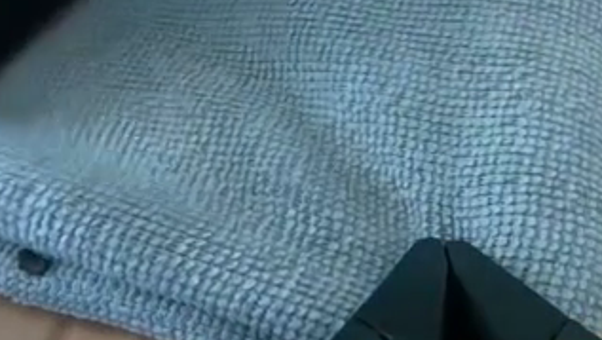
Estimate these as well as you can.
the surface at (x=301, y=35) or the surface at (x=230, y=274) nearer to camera The surface at (x=230, y=274).
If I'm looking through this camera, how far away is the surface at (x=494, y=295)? Roughly 7.7 centimeters.
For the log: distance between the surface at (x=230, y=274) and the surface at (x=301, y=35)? Roughly 5.5 centimeters.
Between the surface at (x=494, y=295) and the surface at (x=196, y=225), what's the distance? Roughly 5.6 centimeters.
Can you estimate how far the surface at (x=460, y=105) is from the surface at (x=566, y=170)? Roughly 2.4 centimeters.
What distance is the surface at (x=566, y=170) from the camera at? Roughly 10.1 centimeters.
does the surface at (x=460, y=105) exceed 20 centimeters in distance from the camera No.
